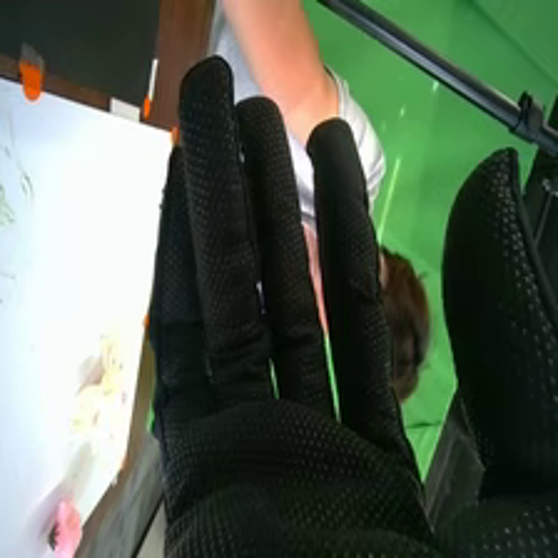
Check: the surface at <61, 467> nearer than 10 cm to camera?
(A) No
(B) Yes
(A)
How far away from the viewer does the surface at <88, 442> sit?
(A) 31.9 cm
(B) 45.8 cm
(C) 65.7 cm
(D) 94.3 cm
(A)
Range to the surface at <511, 28>?
(A) 66.1 cm
(B) 127.7 cm
(B)
what depth is the surface at <41, 315> at
(A) 15.4 cm
(B) 22.3 cm
(B)
Along the viewing direction, how far away is the surface at <43, 73>?
(A) 18.5 cm
(B) 4.2 cm
(C) 8.8 cm
(A)
